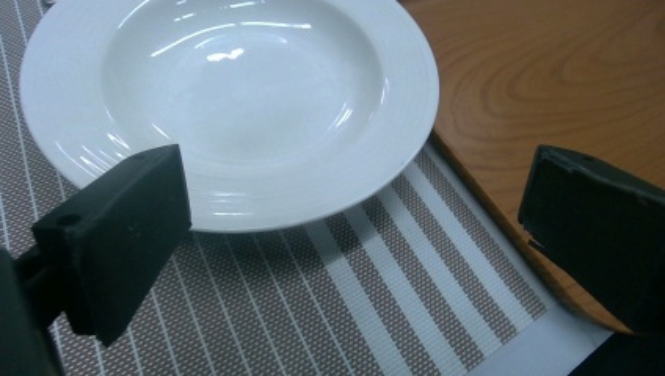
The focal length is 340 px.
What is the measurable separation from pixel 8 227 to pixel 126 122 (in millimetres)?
70

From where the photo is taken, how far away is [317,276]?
0.542 feet

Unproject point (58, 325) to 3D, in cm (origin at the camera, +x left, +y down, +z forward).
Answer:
(11.4, 5.7, 14.1)

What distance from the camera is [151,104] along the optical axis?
19.3 cm

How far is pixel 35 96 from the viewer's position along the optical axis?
0.158m

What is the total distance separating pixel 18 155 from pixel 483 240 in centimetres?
24.8

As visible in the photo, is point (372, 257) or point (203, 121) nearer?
point (372, 257)

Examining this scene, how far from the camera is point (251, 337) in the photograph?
14.8 cm

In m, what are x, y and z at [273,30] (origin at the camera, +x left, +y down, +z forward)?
(0.041, -0.109, 0.233)

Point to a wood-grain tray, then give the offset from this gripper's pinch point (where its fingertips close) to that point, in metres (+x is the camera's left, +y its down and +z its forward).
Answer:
[549,77], offset (-0.156, -0.078, 0.143)

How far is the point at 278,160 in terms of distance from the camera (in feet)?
0.610

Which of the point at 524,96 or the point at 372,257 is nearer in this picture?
the point at 372,257

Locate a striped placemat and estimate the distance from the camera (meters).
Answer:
(377, 312), 0.160 meters

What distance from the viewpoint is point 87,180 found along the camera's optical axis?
14.0 centimetres

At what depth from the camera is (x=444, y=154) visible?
0.208 metres

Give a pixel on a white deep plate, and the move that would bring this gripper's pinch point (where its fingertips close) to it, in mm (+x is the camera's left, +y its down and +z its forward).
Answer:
[236,101], offset (62, -47, 95)

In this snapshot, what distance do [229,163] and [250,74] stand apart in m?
0.067

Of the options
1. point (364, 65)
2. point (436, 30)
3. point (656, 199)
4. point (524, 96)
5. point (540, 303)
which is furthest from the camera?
point (436, 30)

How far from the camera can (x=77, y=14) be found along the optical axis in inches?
7.42

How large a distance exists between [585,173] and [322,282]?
11.9 centimetres
